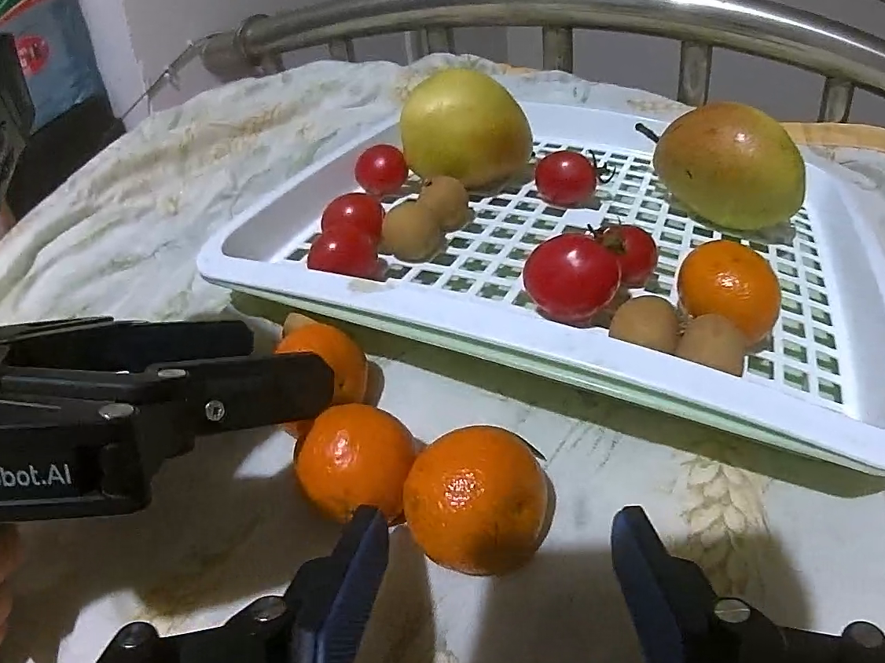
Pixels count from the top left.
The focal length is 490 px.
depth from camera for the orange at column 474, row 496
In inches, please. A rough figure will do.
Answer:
around 4 in
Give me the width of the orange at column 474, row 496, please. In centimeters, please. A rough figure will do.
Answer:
around 4 cm
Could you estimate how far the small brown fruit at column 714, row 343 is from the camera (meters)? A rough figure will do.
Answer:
around 0.14 m
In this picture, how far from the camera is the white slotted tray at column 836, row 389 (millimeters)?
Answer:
around 155 mm
